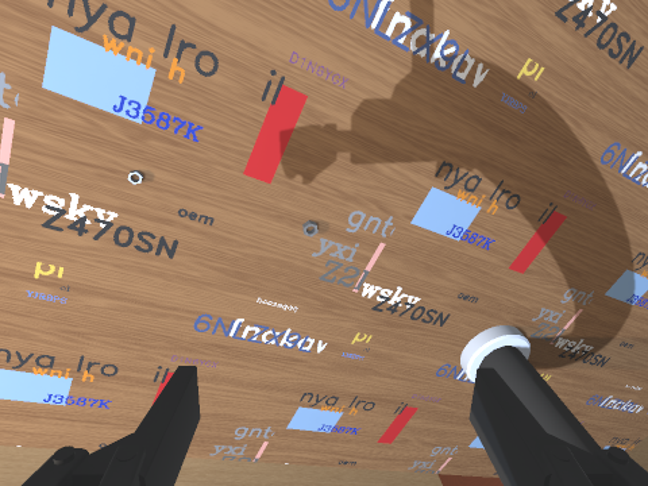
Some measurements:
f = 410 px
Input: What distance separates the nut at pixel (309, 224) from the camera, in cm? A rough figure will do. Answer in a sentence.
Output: In camera coordinates, the nut at pixel (309, 224) has a depth of 37 centimetres.
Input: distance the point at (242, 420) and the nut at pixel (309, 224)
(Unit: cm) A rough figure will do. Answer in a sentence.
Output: The point at (242, 420) and the nut at pixel (309, 224) sit about 28 centimetres from each other.
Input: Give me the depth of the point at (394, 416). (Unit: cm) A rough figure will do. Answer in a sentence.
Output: The point at (394, 416) sits 57 centimetres from the camera.
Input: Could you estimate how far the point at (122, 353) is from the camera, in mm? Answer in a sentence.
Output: Looking through the camera, the point at (122, 353) is about 413 millimetres away.
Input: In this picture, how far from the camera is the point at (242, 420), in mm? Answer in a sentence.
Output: In camera coordinates, the point at (242, 420) has a depth of 504 millimetres.
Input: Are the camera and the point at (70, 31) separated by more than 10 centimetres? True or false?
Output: True.
